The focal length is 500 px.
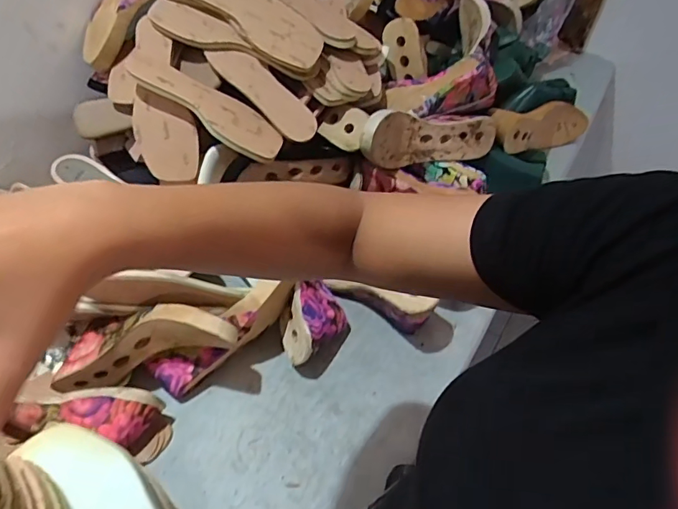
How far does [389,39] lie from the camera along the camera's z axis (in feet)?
2.680

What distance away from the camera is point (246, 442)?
61.2 cm

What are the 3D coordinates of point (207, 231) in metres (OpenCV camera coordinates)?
(-0.071, -0.012, 0.268)

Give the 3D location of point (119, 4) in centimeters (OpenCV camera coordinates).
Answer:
(-31.2, -35.5, 70.6)

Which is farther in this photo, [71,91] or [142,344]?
[71,91]

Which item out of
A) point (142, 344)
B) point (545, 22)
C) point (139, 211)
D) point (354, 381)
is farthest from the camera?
point (545, 22)

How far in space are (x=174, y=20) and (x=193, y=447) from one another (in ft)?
1.883

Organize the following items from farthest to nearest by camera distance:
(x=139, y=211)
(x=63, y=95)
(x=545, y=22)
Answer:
(x=545, y=22)
(x=63, y=95)
(x=139, y=211)

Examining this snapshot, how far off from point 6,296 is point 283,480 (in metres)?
0.461

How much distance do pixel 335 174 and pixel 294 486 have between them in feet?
1.415

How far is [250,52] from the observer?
0.699 m

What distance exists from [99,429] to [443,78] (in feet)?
2.200

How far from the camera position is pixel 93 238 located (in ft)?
0.702

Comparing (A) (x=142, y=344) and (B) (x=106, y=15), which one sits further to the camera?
(B) (x=106, y=15)

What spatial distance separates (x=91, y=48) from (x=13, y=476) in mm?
615

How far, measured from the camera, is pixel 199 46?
704 mm

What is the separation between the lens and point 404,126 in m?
0.719

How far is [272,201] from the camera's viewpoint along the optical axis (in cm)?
32.2

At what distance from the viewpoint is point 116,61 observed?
737 millimetres

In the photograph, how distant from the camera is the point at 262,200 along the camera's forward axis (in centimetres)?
31.7

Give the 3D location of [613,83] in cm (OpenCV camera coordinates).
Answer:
(64.3, -40.0, 116.2)

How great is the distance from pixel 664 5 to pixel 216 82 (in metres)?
0.964

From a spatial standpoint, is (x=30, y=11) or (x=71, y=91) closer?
(x=30, y=11)
